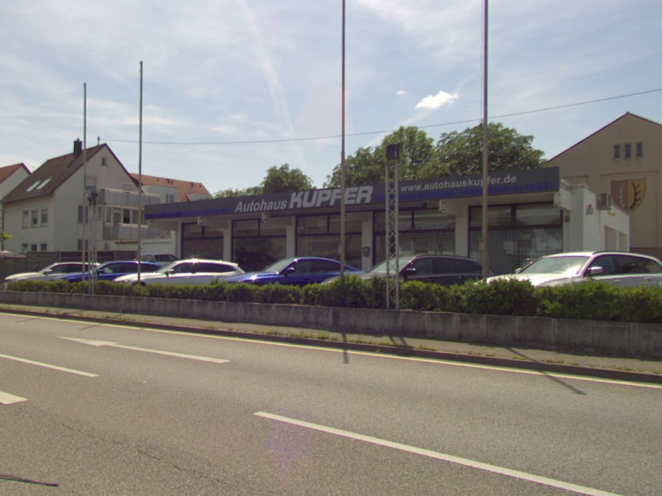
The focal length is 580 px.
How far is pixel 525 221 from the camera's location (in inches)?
881

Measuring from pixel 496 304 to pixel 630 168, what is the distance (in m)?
46.4

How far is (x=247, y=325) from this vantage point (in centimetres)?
1232

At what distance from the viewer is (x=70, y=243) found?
45141mm

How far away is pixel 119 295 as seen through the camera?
16105mm

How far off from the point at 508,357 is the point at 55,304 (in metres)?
14.4

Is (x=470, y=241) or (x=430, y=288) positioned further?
(x=470, y=241)

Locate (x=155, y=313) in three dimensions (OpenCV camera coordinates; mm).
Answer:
(-4616, 1669, 14701)

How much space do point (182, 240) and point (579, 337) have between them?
25.0 m

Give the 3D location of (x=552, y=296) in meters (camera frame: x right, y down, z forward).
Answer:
(3.34, 0.73, 9.52)

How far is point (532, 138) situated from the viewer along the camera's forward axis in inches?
1823

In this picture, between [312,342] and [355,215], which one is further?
[355,215]

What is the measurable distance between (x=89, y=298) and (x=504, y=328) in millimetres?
11915

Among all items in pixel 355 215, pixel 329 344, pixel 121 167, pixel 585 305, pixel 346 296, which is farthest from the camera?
pixel 121 167

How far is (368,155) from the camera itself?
51628 millimetres

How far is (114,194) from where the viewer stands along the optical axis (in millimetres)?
48484

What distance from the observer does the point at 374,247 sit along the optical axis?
2505 centimetres

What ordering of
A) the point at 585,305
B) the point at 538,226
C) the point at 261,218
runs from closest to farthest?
the point at 585,305 → the point at 538,226 → the point at 261,218

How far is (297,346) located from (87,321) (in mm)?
6978

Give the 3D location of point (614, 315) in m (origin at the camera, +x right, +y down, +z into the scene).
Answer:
(3.97, 0.94, 8.97)

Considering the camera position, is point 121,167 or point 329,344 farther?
point 121,167

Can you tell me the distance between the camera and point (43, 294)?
17862 mm

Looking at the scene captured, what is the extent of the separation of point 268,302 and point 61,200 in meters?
38.3
